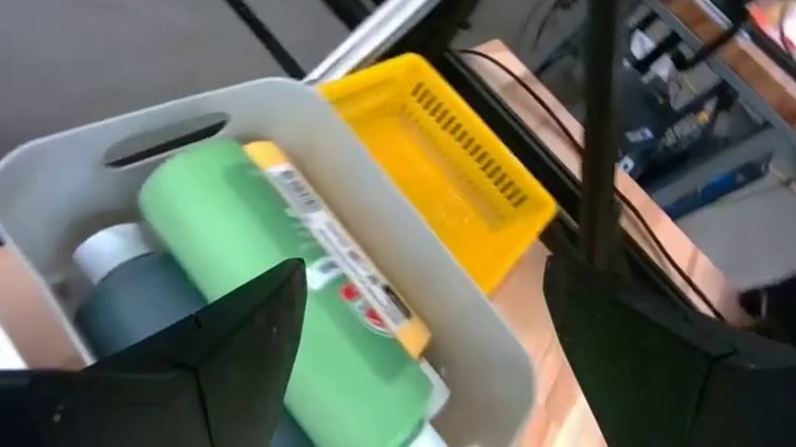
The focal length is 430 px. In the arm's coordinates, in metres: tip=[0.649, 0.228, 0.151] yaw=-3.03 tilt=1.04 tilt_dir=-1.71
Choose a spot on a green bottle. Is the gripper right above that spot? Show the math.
Green bottle: at (226, 225)
Where the gripper would land: (358, 352)
Error right in the picture ≈ -0.054 m
Error up in the picture ≈ 0.039 m
Picture right, in the arm's axes = (cos(yaw), sin(yaw)) = (cos(-3.03), sin(-3.03)) = (-0.994, -0.111)
Picture up, in the arm's axes = (-sin(yaw), cos(yaw)) = (0.111, -0.994)
Move = error right · picture right + error up · picture up = -0.054 · (-0.994, -0.111) + 0.039 · (0.111, -0.994) = (0.058, -0.033) m
Target = tip + move = (0.649, 0.228) + (0.058, -0.033) = (0.707, 0.195) m
Length of the move = √(0.058² + (-0.033)²) = 0.067 m
Lined up (within 0.02 m)? 0.067 ≥ 0.02, so no
